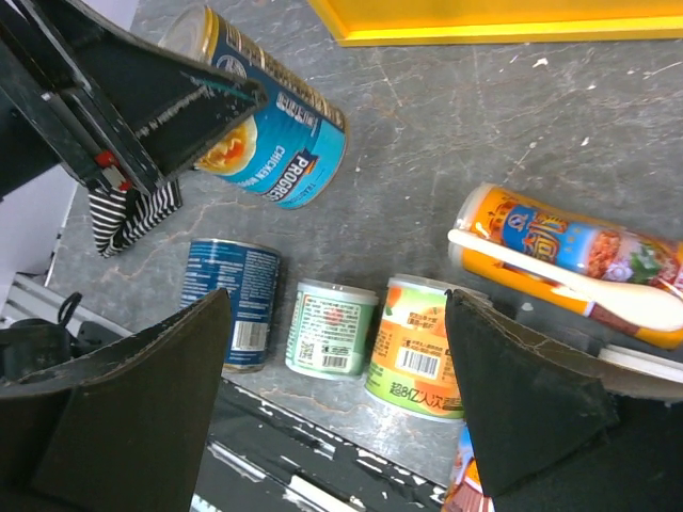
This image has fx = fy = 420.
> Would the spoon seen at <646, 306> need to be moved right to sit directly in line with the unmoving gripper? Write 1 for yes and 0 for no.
0
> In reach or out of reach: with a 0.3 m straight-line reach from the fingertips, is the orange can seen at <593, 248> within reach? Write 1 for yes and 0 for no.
1
